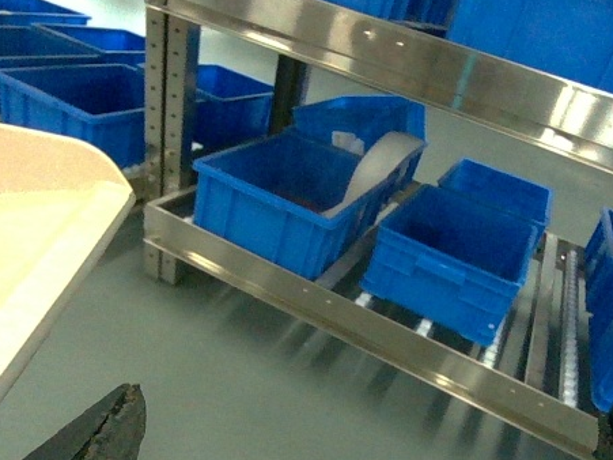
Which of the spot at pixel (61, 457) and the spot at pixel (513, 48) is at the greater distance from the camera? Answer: It's the spot at pixel (513, 48).
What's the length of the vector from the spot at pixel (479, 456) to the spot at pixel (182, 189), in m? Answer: I get 1.04m.
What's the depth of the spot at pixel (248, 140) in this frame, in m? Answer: Approximately 2.04m.
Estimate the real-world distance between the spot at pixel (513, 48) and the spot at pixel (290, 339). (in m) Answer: Looks like 1.03m.
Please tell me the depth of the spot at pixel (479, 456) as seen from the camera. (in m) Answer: It's about 1.36m away.
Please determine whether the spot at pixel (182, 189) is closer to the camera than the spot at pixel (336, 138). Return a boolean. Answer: True
